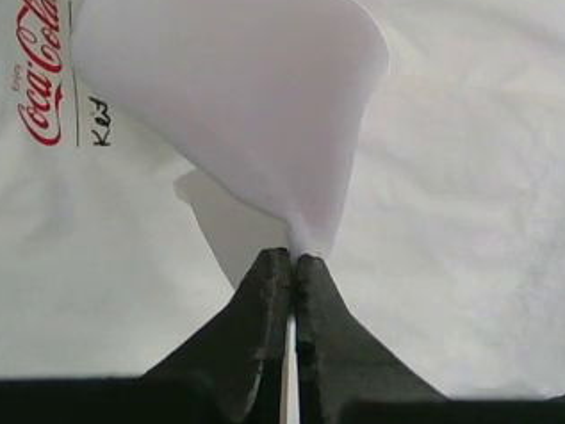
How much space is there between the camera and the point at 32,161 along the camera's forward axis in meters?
0.289

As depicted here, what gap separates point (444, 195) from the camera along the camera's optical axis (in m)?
0.447

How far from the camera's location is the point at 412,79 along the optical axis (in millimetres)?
410

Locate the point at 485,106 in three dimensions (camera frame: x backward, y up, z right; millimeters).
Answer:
(-454, 70, 135)

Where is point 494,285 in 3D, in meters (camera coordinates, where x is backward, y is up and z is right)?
(-0.498, -0.053, 0.153)

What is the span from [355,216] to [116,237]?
145 millimetres

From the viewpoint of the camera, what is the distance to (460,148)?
1.469ft

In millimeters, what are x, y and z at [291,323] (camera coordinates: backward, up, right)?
(-108, -17, 1)

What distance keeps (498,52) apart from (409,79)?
0.269ft

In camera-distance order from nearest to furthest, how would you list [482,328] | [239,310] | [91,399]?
[91,399] < [239,310] < [482,328]

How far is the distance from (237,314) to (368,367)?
0.089ft

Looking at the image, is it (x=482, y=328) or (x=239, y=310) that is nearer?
(x=239, y=310)

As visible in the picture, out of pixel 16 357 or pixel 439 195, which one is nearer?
pixel 16 357

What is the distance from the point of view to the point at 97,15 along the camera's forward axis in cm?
28.3

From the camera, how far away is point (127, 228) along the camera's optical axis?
323mm

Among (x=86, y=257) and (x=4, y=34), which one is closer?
(x=4, y=34)

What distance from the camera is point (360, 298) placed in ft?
1.383

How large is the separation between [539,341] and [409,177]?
0.215 meters

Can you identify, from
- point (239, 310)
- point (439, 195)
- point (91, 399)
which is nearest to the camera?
point (91, 399)

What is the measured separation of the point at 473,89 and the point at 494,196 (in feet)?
0.263

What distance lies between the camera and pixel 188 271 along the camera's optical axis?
0.348m

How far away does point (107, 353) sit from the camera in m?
0.331

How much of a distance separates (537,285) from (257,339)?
48.0 cm
